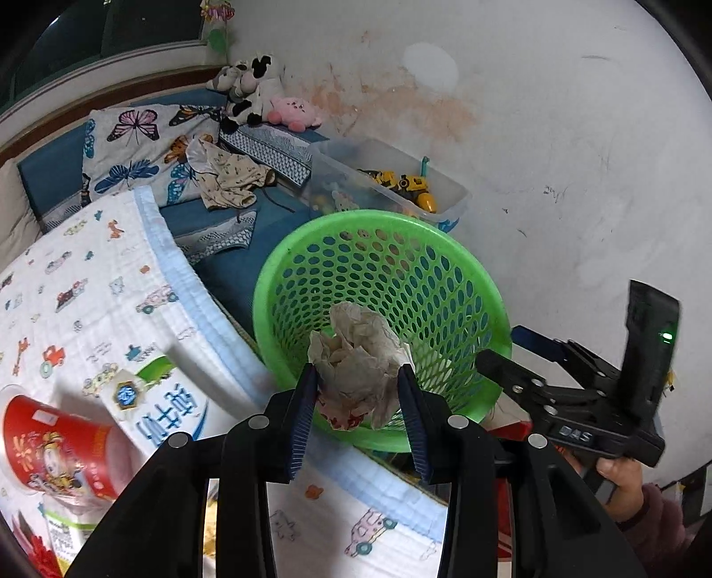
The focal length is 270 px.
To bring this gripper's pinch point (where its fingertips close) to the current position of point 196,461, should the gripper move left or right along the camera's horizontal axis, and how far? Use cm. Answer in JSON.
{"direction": "left", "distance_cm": 4.5}

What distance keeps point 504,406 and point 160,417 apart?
4.047ft

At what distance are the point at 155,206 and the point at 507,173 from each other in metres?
0.857

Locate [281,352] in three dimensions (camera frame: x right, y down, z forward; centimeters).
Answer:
(-6.2, 4.2, 22.5)

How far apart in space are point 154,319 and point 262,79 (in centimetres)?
110.2

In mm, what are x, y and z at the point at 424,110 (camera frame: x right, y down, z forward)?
(221, -606, 690)

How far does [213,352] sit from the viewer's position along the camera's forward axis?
0.214 m

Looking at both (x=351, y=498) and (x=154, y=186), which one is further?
(x=154, y=186)

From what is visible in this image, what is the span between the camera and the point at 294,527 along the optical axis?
146 mm

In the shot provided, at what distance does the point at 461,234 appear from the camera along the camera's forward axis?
860 mm

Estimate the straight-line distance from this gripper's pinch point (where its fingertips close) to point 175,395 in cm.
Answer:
12.3

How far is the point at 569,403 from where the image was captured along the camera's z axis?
0.114 metres

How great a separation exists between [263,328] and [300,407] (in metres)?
0.150

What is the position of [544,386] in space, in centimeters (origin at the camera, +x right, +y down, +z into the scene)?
(11.5, 5.0, 13.1)

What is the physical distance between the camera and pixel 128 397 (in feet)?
0.422

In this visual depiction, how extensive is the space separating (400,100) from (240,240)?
675mm

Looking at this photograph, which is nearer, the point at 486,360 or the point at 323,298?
the point at 486,360

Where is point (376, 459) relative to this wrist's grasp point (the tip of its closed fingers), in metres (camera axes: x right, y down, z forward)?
(0.017, 0.091, 0.063)

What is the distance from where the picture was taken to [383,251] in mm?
365

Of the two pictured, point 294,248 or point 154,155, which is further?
point 154,155

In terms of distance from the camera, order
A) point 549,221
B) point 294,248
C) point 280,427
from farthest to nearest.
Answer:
1. point 549,221
2. point 294,248
3. point 280,427

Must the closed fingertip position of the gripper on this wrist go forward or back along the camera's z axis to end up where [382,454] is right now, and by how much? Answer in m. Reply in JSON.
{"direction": "forward", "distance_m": 0.079}

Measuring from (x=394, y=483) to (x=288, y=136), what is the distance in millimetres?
1040

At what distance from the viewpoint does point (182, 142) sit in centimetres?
74.7

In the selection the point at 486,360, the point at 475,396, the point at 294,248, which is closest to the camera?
the point at 486,360

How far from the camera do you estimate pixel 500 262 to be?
81.7 cm

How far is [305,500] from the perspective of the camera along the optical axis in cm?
16.2
